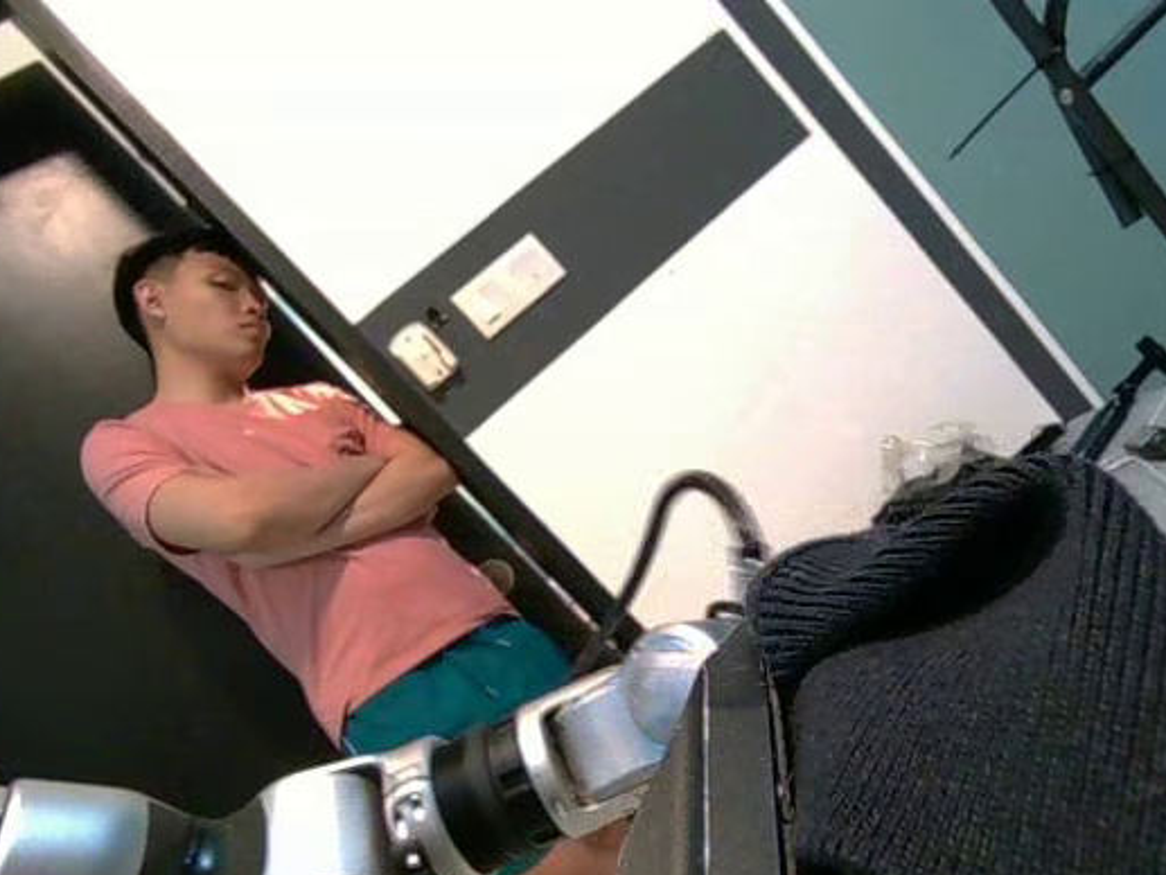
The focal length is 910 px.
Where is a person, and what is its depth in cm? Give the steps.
Location: (325, 564)
Edges: (213, 594), (388, 424)
Size in the image = √((388 - 213)² + (594 - 424)²) = 244 px
Actual size ≈ 32.9 cm
Depth = focal length · actual size / size in the image = 910 · 32.9 / 244 = 122.7 cm
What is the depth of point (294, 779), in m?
0.349
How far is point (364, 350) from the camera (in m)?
1.303
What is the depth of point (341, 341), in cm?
130.0
